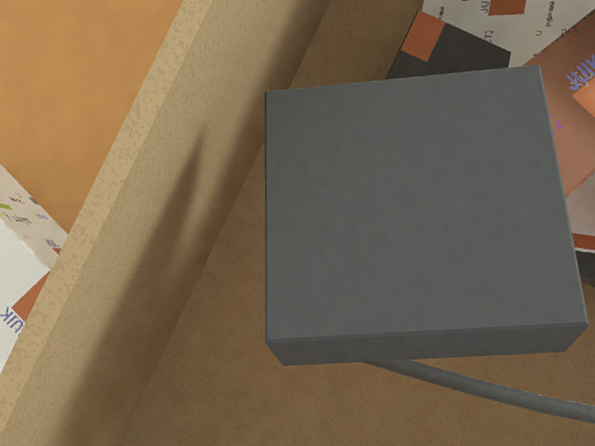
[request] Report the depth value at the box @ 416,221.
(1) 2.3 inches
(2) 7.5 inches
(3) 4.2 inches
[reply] (2)
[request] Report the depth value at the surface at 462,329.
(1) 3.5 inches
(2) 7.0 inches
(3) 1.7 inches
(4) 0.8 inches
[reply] (2)
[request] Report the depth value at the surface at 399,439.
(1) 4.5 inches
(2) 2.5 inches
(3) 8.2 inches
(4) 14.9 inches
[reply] (4)
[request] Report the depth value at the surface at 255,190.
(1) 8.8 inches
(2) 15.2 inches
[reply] (2)
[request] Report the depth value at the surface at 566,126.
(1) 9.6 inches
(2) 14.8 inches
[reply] (1)
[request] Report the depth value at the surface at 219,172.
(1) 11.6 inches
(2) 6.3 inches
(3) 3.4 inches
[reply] (1)
